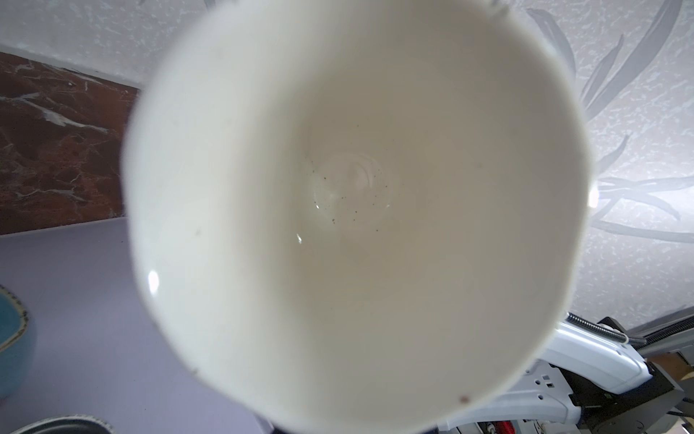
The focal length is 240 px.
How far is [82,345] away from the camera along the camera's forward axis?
243 millimetres

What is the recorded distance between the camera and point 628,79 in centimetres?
48.9

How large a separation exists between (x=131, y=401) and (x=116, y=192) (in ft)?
0.831

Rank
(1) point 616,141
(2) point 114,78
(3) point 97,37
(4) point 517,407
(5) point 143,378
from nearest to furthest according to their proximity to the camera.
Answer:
(5) point 143,378 < (4) point 517,407 < (3) point 97,37 < (2) point 114,78 < (1) point 616,141

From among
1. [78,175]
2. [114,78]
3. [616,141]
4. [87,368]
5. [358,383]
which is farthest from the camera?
[616,141]

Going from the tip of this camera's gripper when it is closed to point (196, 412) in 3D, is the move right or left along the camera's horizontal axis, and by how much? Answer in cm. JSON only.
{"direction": "left", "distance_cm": 17.2}

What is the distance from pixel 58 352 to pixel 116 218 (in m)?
0.154

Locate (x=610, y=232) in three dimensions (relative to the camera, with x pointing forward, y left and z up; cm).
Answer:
(53.6, -58.4, -3.3)

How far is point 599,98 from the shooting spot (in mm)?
509

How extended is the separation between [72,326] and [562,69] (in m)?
0.888

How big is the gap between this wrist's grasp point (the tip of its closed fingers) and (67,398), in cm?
29.8

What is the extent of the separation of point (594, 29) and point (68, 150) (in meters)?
0.936

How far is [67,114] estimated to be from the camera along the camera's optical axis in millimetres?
351

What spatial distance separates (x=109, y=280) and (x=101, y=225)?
7.0cm

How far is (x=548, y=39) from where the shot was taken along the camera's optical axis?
0.524 metres

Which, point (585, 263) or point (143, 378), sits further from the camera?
point (585, 263)

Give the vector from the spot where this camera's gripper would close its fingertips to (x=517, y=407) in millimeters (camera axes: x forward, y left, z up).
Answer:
(252, -246, -204)

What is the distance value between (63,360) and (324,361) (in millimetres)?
321

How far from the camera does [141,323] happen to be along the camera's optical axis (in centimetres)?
28.7

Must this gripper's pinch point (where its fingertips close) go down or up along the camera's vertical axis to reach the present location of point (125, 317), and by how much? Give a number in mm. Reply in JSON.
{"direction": "down", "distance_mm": 58}

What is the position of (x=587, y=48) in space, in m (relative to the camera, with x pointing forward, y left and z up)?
(0.503, -0.501, 0.325)

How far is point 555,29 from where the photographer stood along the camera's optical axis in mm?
517

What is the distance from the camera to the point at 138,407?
24.9 centimetres

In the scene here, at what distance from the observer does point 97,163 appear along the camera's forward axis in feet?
1.138

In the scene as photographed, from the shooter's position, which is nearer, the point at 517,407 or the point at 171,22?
the point at 517,407

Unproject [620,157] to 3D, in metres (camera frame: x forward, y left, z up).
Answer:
(0.511, -0.578, 0.116)

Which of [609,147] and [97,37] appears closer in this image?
[97,37]
